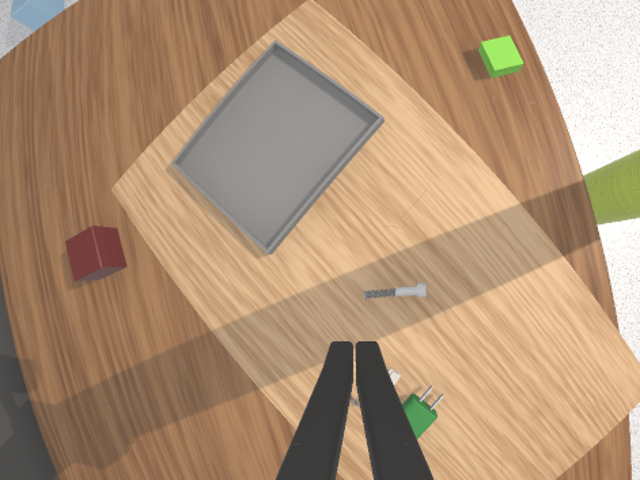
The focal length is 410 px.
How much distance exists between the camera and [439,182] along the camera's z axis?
1.156 ft

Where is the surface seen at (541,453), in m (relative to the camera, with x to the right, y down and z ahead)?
(0.211, 0.205, 0.320)

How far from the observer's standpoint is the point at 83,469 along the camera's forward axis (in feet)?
1.37

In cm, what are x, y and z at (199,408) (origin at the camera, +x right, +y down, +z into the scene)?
(-12.6, 17.1, 38.8)

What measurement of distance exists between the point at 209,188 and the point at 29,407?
0.41 m

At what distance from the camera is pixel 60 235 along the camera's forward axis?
43.2 centimetres

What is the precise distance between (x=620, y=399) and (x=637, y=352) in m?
0.85

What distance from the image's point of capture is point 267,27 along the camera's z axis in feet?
1.29

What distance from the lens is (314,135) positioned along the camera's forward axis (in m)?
0.37

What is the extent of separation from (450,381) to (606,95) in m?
1.07

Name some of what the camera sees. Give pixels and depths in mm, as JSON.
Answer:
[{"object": "block", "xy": [500, 56], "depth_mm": 329}, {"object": "charger", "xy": [420, 412], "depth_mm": 325}, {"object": "cube", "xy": [95, 253], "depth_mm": 369}, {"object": "bolt", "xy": [398, 291], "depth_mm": 345}, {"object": "tray", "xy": [276, 144], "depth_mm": 379}]

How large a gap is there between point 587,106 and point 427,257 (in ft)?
3.17

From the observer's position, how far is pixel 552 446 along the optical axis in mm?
319

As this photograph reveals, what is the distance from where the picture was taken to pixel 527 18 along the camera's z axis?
98.8 cm

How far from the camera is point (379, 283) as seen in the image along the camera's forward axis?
0.36 meters
